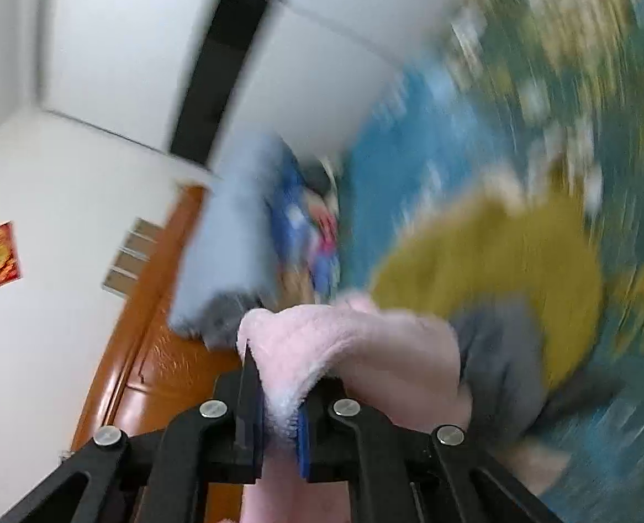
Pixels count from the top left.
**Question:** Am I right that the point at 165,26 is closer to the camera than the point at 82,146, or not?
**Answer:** yes

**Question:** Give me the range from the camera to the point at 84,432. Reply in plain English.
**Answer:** The camera depth at the point at 84,432 is 95.1 centimeters.

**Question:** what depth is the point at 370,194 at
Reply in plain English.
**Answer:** In this image, the depth of the point at 370,194 is roughly 111.2 centimeters.

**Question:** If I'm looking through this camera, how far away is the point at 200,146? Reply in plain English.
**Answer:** Relative to the camera, the point at 200,146 sits at a depth of 162.0 centimeters.

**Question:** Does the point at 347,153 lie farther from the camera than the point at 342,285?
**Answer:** yes

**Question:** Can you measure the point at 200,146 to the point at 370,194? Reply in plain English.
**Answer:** The actual distance between the point at 200,146 and the point at 370,194 is close to 100.9 centimeters.

